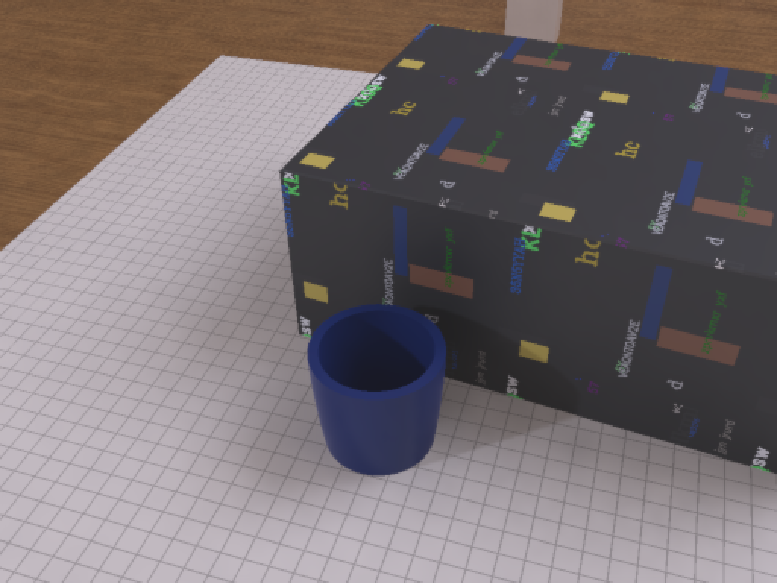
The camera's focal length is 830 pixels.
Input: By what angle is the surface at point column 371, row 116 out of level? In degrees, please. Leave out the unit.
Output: 0
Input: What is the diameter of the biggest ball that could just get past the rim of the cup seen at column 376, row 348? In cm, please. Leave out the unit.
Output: 4
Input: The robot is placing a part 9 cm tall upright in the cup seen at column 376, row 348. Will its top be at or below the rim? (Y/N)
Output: N
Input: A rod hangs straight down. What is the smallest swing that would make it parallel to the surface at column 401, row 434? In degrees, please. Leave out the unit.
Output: 4
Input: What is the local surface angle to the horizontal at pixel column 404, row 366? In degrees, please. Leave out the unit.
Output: 85
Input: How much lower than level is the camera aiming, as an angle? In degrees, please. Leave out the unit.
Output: 39
